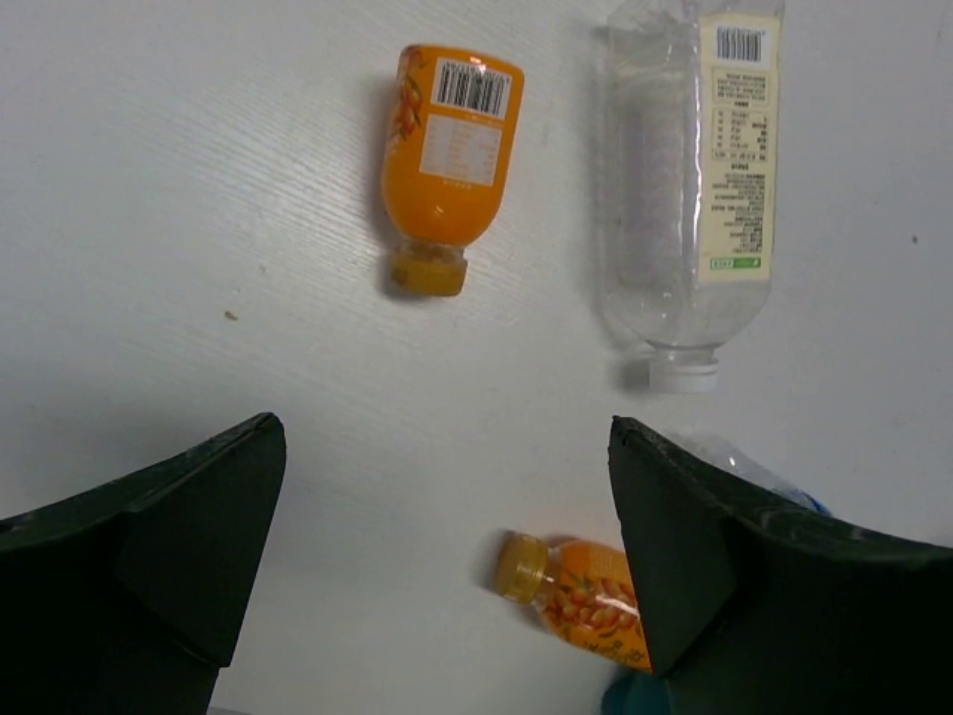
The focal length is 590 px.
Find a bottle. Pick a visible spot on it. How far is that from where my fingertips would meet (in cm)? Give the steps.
Where the fingertips would meet: at (444, 429), depth ≈ 14.9 cm
Bottle: at (454, 115), depth ≈ 26.5 cm
Ahead = object depth − fingertip depth = 26.5 − 14.9 = 11.6 cm
Right of the fingertips ≈ 0.1 cm
Down from the fingertips ≈ -12.9 cm
Total distance = √(ahead² + right² + down²) = √(11.6² + 0.1² + (-12.9)²) = 17.3 cm
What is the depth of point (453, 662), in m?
0.37
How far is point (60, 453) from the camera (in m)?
0.29
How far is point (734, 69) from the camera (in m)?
0.30
